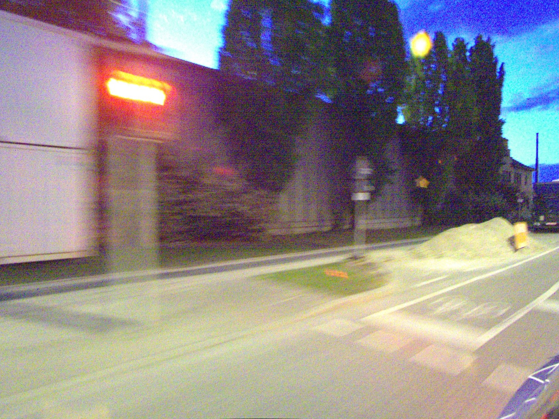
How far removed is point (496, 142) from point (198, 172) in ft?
100

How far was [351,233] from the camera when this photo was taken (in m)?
20.7

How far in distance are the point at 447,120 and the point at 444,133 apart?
3.06ft

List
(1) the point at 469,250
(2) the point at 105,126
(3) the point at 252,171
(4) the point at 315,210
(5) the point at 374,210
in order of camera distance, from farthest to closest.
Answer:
1. (5) the point at 374,210
2. (4) the point at 315,210
3. (3) the point at 252,171
4. (2) the point at 105,126
5. (1) the point at 469,250

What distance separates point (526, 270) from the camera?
909 centimetres

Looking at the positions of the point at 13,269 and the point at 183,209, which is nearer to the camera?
the point at 13,269

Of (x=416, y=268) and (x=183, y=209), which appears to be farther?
(x=183, y=209)

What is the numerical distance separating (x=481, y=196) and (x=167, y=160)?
30.5 meters

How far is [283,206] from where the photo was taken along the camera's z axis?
1938cm

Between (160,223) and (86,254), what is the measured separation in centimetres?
303

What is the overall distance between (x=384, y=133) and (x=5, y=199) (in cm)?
1838

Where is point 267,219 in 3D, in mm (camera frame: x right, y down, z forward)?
(-538, 403, 15203)

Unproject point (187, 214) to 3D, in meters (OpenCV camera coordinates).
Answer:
(-3.51, 0.20, 13.07)

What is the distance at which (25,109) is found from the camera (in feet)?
24.6

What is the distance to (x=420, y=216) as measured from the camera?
29897 millimetres

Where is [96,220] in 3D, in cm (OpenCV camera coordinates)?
(-696, 39, 1286)

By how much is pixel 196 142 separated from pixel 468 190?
2636cm

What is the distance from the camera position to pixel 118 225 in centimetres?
1339

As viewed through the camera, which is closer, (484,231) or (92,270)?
(92,270)

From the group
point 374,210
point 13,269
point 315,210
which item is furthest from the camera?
point 374,210

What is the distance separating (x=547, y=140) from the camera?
45.4 meters

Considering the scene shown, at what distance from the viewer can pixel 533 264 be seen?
10034 millimetres

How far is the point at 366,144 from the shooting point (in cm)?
2020
